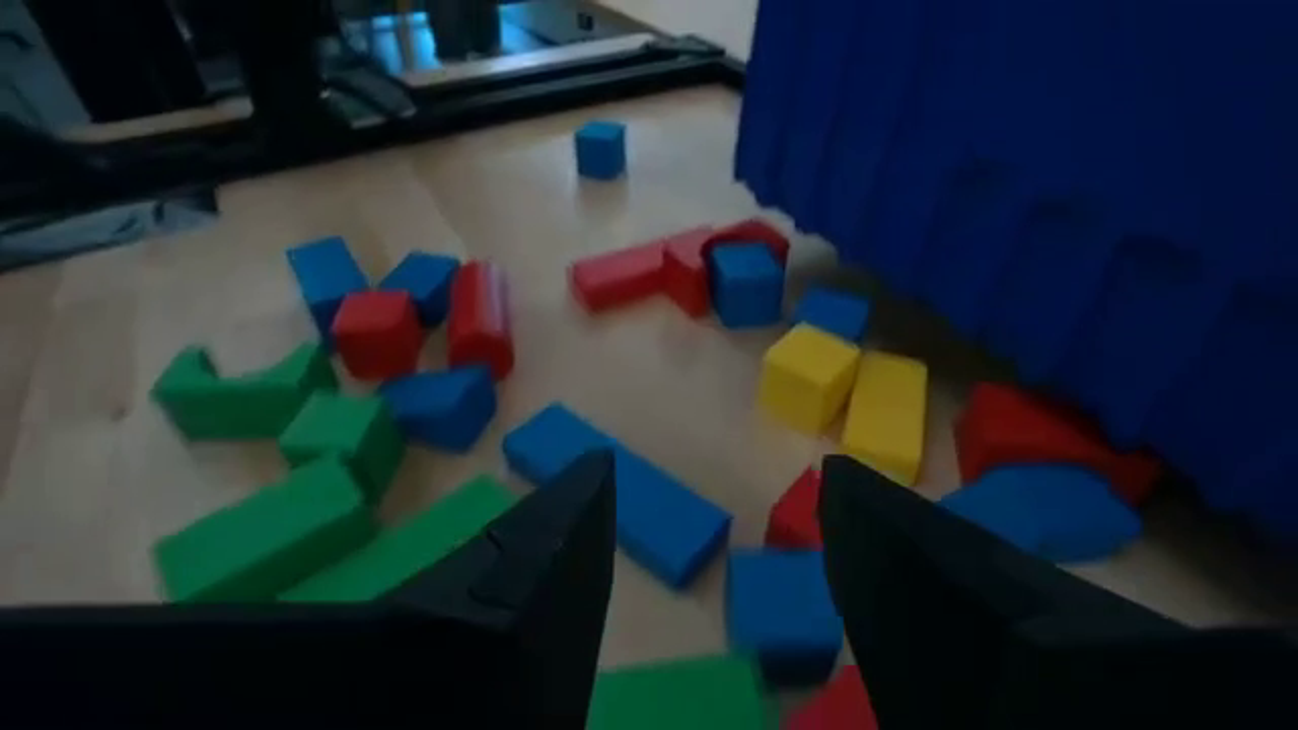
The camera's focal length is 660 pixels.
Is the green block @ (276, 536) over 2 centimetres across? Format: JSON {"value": true}
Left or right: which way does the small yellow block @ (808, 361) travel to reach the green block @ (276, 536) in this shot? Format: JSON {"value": "left"}
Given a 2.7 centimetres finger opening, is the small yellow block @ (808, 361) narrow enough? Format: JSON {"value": false}
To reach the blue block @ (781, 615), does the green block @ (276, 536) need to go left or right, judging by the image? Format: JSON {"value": "right"}
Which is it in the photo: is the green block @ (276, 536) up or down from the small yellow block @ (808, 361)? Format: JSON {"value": "down"}
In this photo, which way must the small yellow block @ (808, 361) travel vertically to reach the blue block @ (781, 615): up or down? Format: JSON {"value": "down"}
